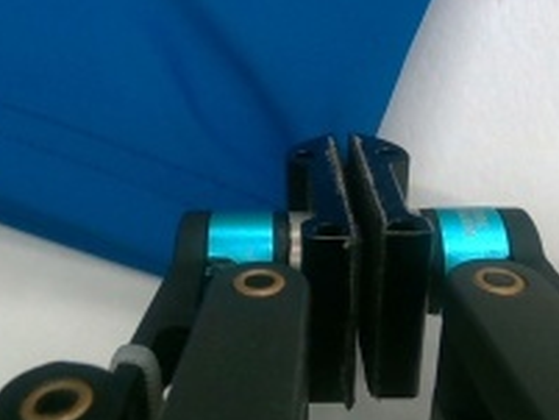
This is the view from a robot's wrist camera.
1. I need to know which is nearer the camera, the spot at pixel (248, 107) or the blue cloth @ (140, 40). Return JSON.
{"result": "spot at pixel (248, 107)"}
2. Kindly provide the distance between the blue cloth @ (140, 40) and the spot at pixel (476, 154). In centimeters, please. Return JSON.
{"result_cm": 8.7}
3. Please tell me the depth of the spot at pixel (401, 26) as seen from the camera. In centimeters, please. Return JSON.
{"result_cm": 13.3}
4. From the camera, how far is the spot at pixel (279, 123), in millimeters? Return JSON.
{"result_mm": 118}
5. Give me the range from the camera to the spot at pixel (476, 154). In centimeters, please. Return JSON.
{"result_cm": 12.3}
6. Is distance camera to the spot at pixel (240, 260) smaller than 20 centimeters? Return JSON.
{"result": true}
